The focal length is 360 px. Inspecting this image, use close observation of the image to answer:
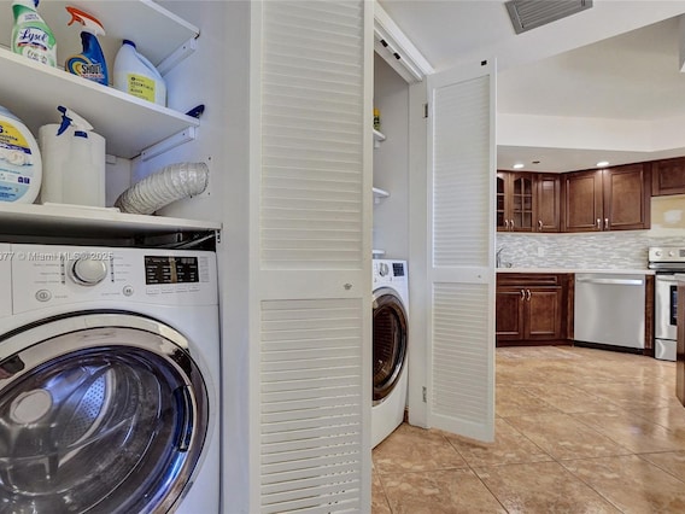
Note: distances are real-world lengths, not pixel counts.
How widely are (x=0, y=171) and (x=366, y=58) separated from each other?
96 cm

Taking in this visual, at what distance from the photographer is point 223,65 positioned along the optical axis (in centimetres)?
106

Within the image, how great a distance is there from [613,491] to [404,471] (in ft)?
2.74

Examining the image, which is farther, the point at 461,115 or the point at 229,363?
the point at 461,115

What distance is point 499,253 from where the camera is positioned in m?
4.65

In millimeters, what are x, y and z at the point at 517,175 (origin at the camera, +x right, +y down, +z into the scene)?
(2218, -1026, 4468)

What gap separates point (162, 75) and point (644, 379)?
391 centimetres

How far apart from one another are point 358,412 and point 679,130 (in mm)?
4473

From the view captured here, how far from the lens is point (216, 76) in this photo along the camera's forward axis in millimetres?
1095

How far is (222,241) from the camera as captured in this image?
3.49 ft

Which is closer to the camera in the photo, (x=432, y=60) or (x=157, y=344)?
(x=157, y=344)

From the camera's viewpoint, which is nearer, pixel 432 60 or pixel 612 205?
pixel 432 60

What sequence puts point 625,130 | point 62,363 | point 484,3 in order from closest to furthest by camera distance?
point 62,363 < point 484,3 < point 625,130

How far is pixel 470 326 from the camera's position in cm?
190

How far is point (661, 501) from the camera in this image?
4.52 ft

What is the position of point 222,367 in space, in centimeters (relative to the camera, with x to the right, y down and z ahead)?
(-35, 32, 103)

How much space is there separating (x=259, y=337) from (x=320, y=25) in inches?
34.8

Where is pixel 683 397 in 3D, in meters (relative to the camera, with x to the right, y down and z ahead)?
(2.05, 0.85, 2.12)

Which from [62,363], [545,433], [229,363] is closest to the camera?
[62,363]

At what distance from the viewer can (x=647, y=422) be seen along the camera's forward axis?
2.07 m

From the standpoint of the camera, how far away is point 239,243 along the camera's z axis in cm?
98

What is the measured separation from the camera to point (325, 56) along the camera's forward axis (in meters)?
1.02

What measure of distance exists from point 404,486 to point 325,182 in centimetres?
129
